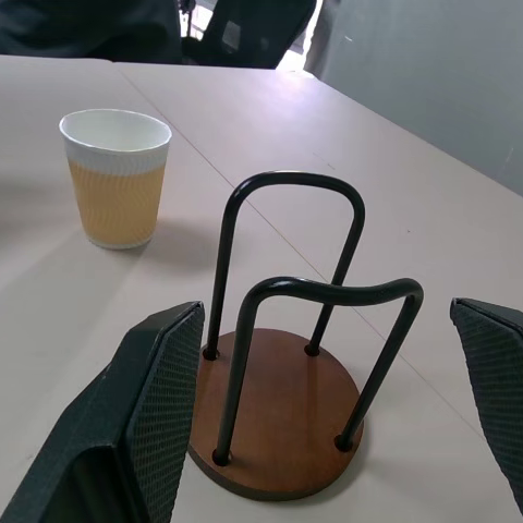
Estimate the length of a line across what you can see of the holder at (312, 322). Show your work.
Actual size: about 15.1 cm
Edge pixels: (284, 500), (335, 179)
Size in pixels = sqrt((335 - 284)^2 + (500 - 179)^2) = 325 px
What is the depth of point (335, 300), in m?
0.132
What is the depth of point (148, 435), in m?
0.066
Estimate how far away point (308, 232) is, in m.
0.398
